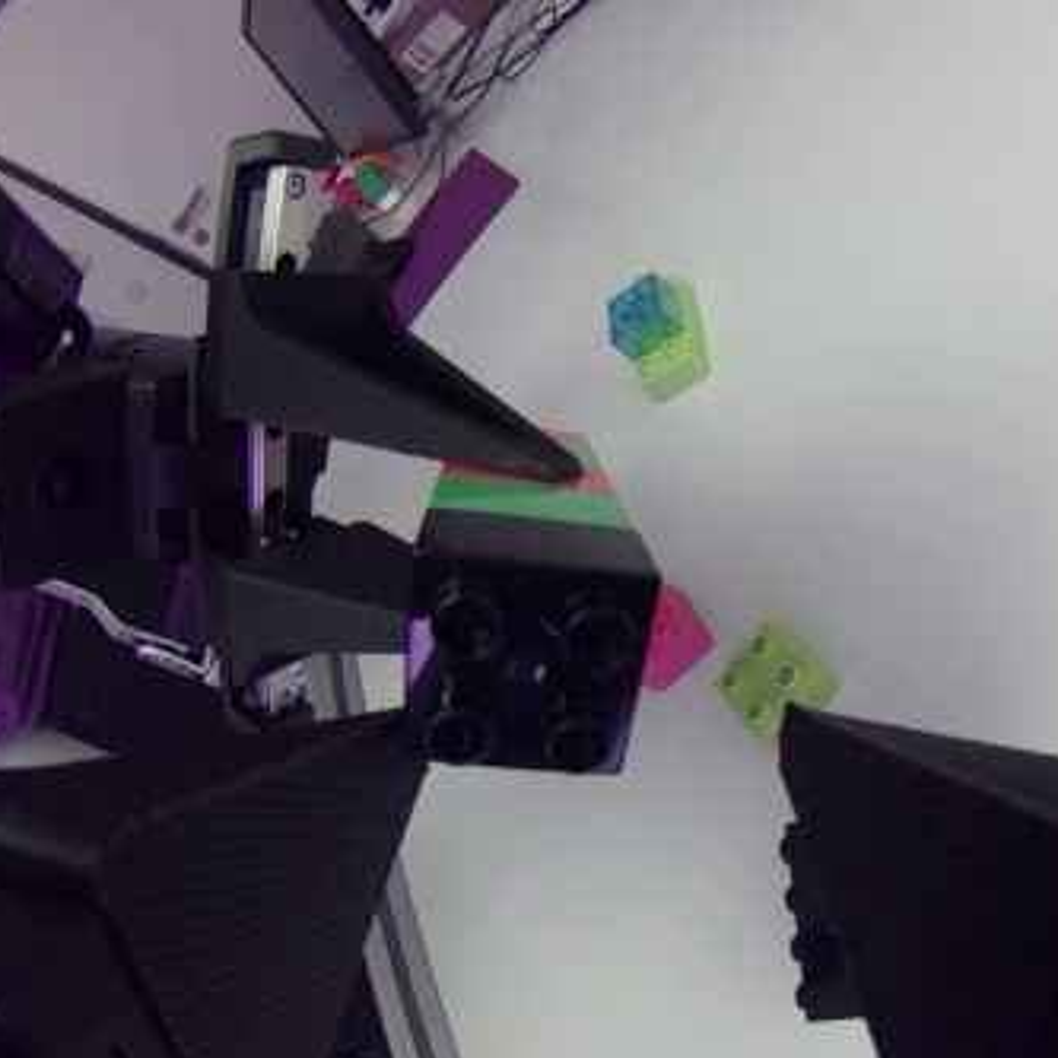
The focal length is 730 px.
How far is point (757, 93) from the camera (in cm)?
41.3
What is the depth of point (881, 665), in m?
0.232
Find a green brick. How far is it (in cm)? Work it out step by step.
Position in the image: (773, 678)
Opposite edges: (740, 717), (808, 649)
Size in pixels = √((808 − 740)² + (717 − 649)²) = 96 px
Physical size ≈ 3.2 cm
Distance from the camera = focal length × physical size / size in pixels = 730 × 3.2 / 96 = 24.3 cm
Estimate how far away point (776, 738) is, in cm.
23.0
